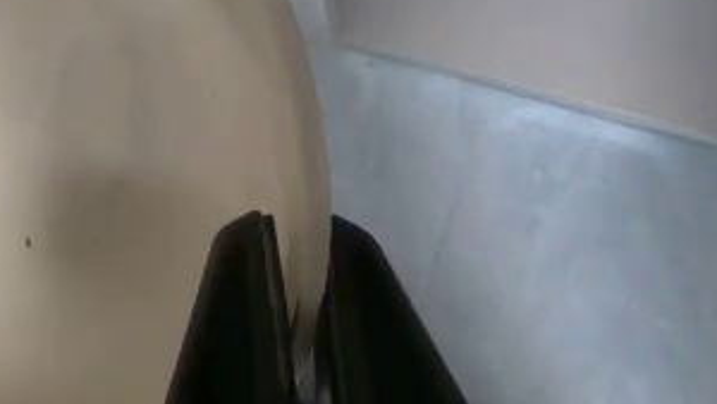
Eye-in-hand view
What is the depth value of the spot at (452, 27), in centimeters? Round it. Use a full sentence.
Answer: The z-distance from the camera to the spot at (452, 27) is 57 cm.
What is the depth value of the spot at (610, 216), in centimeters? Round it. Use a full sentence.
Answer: The z-distance from the camera to the spot at (610, 216) is 75 cm.
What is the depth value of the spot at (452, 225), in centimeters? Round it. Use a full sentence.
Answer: The z-distance from the camera to the spot at (452, 225) is 75 cm.
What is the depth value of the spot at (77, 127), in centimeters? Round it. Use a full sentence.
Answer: The z-distance from the camera to the spot at (77, 127) is 17 cm.
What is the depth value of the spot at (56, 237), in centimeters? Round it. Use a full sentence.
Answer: The z-distance from the camera to the spot at (56, 237) is 18 cm.
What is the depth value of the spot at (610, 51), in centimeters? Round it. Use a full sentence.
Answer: The z-distance from the camera to the spot at (610, 51) is 56 cm.
